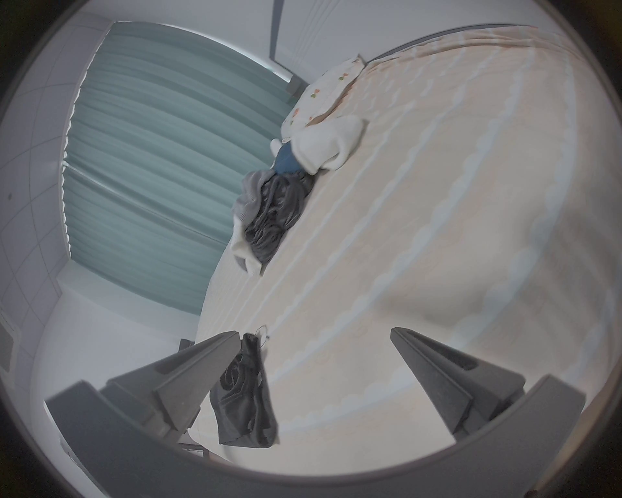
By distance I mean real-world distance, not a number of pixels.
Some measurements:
Between the point at [173, 221] and the point at [387, 118], the distance is 205cm.
The distance from the camera to the point at [363, 244] is 19cm.
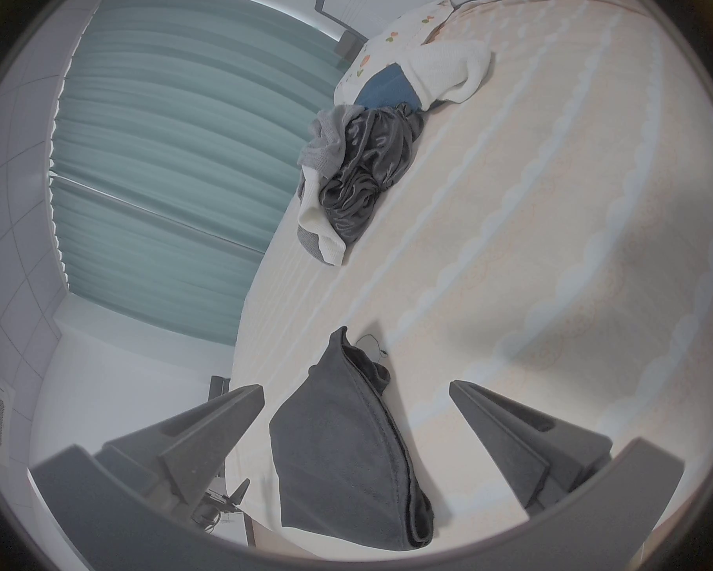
Between the point at [447, 135] and the point at [409, 283], the distance is 20cm.
The distance from the camera to the point at [182, 392] is 196cm.
